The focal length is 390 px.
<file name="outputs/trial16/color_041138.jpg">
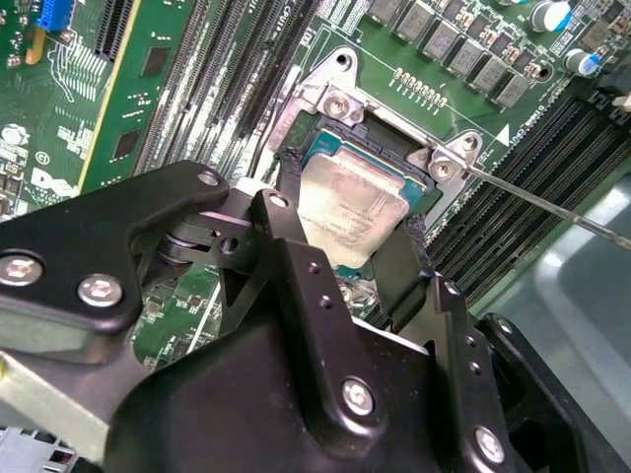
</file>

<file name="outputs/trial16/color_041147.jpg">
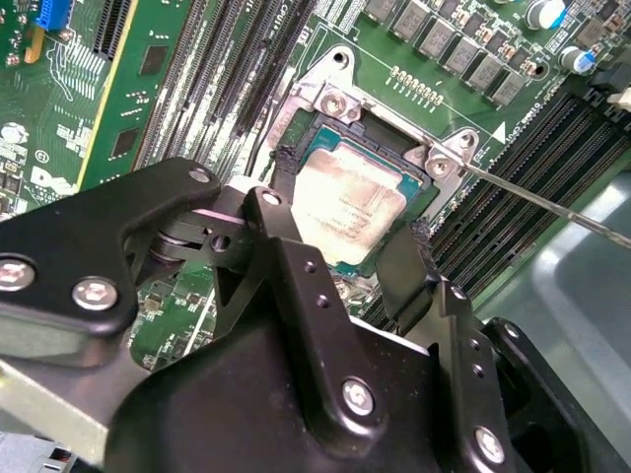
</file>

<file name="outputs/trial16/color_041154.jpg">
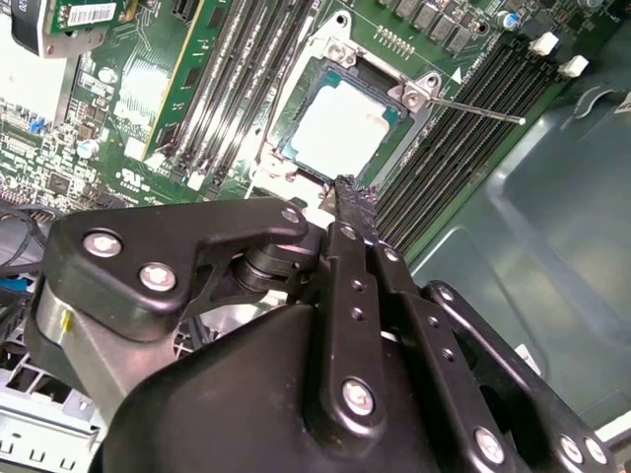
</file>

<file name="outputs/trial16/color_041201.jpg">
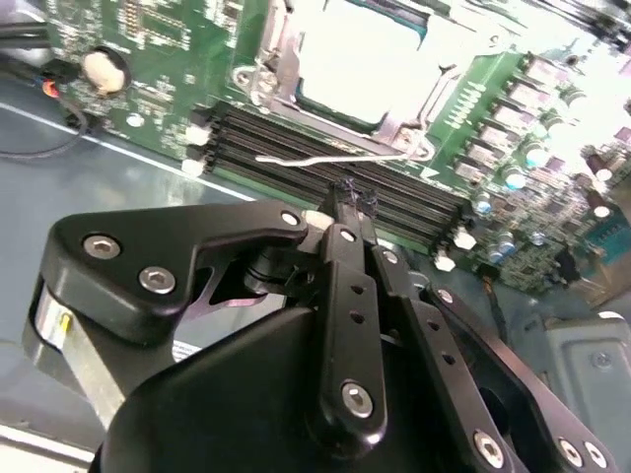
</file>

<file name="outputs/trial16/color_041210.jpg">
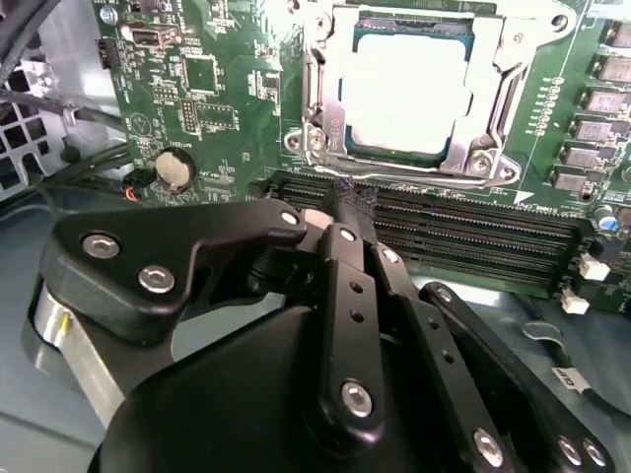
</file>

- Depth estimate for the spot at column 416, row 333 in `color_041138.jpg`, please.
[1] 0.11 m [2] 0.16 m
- 1
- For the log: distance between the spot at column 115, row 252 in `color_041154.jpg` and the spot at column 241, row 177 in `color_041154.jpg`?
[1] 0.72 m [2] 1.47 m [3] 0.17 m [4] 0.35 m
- 3
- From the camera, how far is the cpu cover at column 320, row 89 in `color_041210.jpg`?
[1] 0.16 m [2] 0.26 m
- 1
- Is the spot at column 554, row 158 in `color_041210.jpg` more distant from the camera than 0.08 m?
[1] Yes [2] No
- 1
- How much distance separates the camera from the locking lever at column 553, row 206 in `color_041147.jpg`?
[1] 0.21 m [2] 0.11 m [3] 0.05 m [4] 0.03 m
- 2
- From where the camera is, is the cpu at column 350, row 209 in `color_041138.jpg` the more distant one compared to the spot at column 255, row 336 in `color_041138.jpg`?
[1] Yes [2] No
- 1
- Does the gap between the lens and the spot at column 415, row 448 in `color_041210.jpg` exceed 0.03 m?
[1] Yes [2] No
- 1
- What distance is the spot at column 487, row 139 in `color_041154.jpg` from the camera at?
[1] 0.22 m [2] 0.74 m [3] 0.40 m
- 1
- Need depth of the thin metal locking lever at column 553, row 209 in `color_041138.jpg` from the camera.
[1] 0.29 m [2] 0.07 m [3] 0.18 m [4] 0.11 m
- 4
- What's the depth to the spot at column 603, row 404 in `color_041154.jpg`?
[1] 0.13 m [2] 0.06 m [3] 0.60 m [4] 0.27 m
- 1
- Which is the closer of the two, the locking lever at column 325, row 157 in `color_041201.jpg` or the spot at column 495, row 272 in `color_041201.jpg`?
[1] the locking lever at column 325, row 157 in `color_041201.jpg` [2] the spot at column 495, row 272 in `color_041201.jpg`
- 1
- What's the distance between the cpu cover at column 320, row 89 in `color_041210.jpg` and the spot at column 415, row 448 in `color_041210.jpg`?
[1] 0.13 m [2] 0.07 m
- 1
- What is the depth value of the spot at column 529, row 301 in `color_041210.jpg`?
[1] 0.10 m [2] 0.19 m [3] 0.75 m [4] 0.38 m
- 2
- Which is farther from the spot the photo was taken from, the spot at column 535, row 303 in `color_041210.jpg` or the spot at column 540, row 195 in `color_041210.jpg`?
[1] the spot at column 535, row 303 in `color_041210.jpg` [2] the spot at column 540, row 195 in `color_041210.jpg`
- 1
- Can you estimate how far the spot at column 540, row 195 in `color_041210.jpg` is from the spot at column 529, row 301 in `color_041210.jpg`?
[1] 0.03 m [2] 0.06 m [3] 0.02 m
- 2
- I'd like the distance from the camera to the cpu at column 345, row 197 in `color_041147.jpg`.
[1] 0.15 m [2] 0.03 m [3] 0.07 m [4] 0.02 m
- 1
